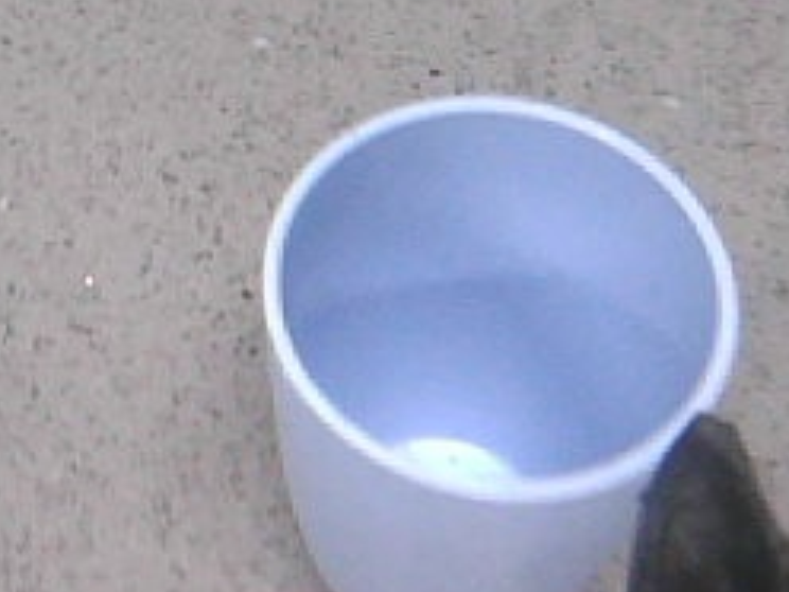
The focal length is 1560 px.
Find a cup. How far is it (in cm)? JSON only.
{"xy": [501, 294], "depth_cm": 32.1}
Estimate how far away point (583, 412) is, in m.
0.325
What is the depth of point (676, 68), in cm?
42.8
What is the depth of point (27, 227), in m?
0.394
